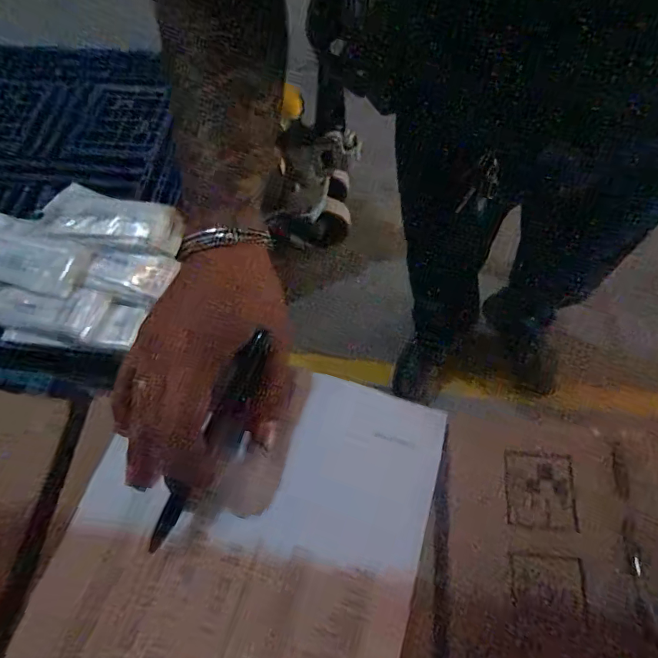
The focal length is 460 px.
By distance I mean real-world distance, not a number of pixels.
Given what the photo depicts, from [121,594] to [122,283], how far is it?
0.96 m

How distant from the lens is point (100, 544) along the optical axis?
0.969ft

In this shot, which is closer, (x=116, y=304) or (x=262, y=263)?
(x=262, y=263)

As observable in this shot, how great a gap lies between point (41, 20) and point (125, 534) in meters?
1.74

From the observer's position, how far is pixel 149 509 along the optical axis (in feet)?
0.98

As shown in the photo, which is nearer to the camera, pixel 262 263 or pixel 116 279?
pixel 262 263

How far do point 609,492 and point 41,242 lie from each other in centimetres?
125.8

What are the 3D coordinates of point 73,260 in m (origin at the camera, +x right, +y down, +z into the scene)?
(-0.610, -0.168, 1.120)

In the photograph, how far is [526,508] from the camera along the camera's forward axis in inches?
11.21

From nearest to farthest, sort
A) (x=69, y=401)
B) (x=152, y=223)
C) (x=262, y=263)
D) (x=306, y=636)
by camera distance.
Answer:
(x=306, y=636), (x=262, y=263), (x=69, y=401), (x=152, y=223)

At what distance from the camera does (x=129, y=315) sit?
1.12 metres

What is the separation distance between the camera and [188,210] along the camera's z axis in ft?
4.15

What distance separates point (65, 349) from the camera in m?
1.07

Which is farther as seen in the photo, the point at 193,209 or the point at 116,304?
the point at 193,209

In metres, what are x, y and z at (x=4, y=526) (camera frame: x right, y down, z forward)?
(-0.626, 0.377, 0.952)

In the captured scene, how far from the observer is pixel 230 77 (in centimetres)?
127.7

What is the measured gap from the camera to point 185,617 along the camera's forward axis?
0.28m

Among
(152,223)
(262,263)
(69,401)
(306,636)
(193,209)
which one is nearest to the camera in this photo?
(306,636)

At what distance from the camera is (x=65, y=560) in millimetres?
294

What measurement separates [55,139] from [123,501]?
5.125 ft

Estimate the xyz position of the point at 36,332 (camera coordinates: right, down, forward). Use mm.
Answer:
(-661, 3, 1075)

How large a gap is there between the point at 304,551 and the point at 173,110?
1.36m

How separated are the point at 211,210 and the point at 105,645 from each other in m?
1.14
